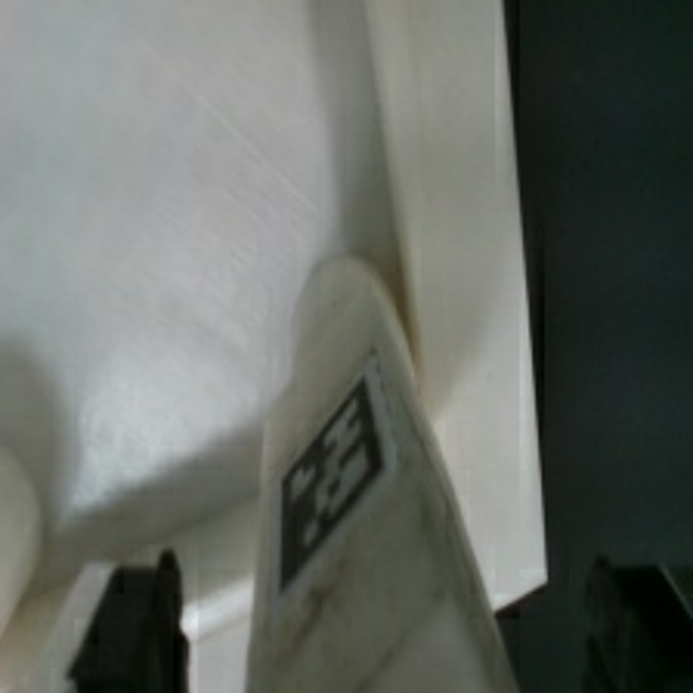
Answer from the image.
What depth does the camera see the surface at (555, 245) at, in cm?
14.9

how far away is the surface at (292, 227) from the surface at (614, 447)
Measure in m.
0.114

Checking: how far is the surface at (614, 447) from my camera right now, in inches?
6.5

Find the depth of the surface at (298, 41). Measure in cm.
13.1

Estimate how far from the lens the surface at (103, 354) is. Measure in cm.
14.3

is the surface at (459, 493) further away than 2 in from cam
yep

